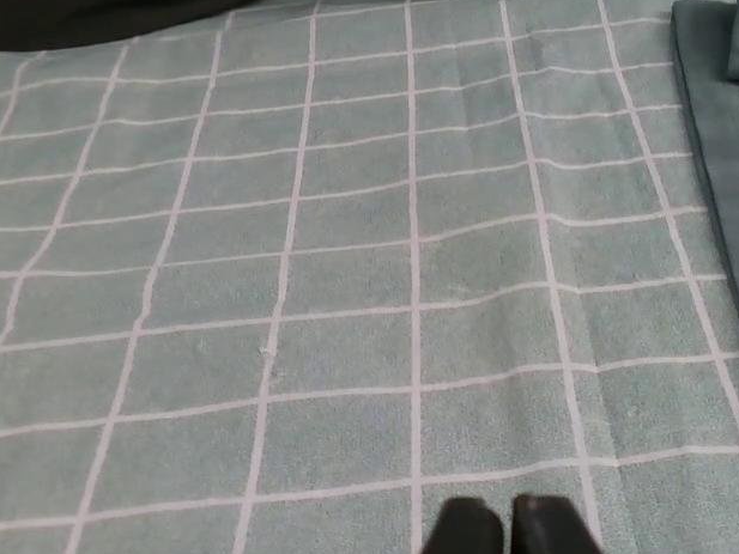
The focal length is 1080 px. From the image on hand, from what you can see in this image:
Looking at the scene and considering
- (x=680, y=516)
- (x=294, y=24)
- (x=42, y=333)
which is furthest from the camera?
(x=294, y=24)

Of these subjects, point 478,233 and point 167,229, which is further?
point 167,229

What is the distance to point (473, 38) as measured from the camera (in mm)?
522

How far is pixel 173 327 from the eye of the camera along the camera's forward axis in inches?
14.84

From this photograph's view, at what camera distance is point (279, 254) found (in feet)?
1.325

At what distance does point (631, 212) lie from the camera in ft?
1.280

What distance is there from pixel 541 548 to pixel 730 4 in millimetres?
461

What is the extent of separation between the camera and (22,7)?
1.891 ft

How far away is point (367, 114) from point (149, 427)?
19.6 cm

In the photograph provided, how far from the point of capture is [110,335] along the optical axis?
0.379 m

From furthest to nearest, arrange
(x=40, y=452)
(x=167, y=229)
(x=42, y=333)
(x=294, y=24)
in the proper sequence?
(x=294, y=24) → (x=167, y=229) → (x=42, y=333) → (x=40, y=452)

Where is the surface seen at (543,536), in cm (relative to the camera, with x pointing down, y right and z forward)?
(2.5, 1.6, 10.1)

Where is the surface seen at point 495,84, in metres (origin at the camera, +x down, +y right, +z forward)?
(-0.086, 0.056, 0.483)

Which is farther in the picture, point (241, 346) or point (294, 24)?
point (294, 24)

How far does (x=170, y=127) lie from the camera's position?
498 mm

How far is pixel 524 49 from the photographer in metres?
0.504

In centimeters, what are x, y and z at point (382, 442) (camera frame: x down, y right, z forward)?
(4.9, 0.4, 31.7)

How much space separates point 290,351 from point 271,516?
2.73 inches

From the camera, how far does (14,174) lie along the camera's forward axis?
48.2 centimetres

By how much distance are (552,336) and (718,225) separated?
0.084 meters

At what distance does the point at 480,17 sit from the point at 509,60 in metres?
0.052

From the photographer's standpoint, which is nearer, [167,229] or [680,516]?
[680,516]

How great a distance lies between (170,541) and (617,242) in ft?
0.596
